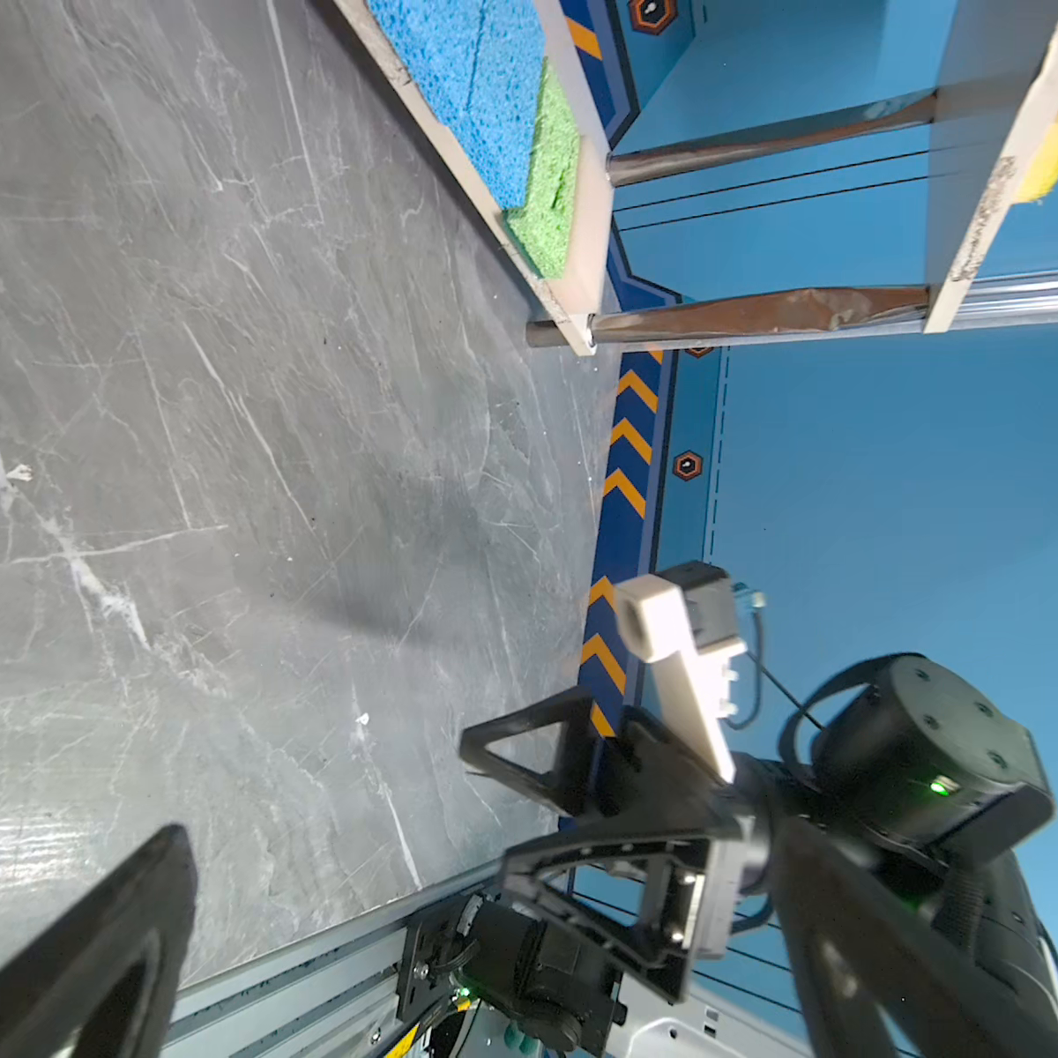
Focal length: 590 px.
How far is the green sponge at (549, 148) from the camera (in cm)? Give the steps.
Actual span ≈ 12.2 cm
Edge pixels: (531, 263), (559, 86)
Span in the image = √((559 − 531)² + (263 − 86)²) = 179 px
Depth = focal length × actual span ÷ span in the image = 590 × 12.2 ÷ 179 = 40.2 cm
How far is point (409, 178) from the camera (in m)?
0.413
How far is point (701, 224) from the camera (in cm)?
78.2
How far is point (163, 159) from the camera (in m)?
0.256
